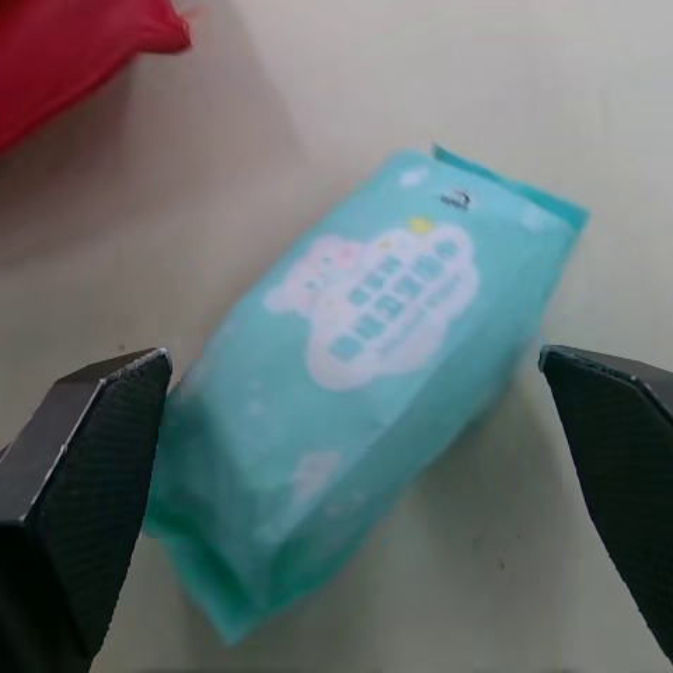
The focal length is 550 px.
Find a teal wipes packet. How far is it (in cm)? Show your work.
Location: (391, 325)
Edge pixels: (254, 287), (438, 455)
Size in pixels = √((438 − 254)² + (455 − 287)²) = 249 px
Physical size ≈ 4.6 cm
Distance = focal length × physical size / size in pixels = 550 × 4.6 / 249 = 10.2 cm
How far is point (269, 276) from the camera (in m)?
0.11
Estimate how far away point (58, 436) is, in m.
0.06
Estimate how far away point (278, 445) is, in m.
0.09
